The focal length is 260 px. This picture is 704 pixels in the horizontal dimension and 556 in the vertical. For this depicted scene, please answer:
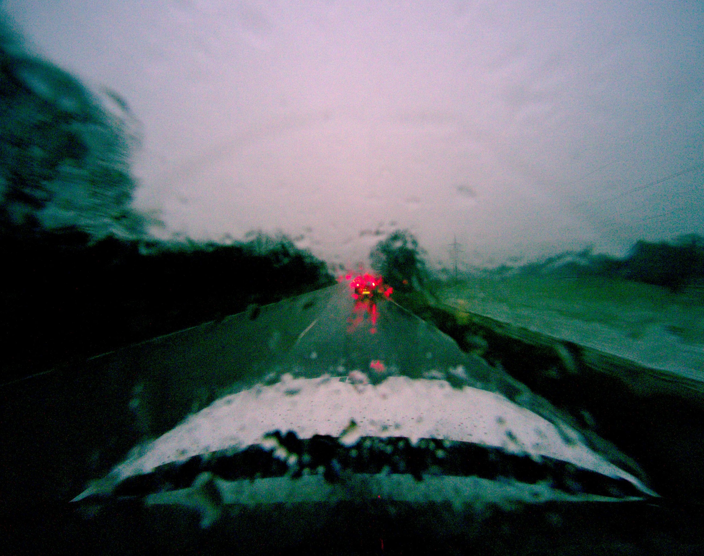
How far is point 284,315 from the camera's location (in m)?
11.0

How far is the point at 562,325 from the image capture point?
21.4 meters

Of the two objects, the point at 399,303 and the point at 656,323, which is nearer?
the point at 399,303

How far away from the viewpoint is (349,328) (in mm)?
8039

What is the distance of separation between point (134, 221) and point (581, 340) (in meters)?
26.4

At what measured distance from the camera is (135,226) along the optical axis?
13257 millimetres

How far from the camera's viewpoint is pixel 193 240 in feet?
62.6

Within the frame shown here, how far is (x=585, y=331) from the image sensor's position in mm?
19559

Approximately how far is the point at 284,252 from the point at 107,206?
29.1 meters

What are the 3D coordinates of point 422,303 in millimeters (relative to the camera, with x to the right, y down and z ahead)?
(3620, 1468, 14484)

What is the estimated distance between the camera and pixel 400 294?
21.0 m

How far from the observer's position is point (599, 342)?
16.3m

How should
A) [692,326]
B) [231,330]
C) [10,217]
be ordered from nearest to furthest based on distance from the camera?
[231,330]
[10,217]
[692,326]

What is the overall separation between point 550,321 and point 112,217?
31900 mm

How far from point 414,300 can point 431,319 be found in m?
6.38

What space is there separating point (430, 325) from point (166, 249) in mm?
17355

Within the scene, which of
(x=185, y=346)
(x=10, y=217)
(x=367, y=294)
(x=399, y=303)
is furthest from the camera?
(x=367, y=294)

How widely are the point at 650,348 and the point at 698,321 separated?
1390 centimetres

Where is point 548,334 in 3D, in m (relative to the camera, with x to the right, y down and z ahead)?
(12.96, 3.87, 17.82)

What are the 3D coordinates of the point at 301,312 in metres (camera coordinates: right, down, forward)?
(-2.62, 1.66, 12.36)

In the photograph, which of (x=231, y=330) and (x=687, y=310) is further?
(x=687, y=310)

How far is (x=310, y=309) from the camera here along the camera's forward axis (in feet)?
44.0

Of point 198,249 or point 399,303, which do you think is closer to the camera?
point 399,303
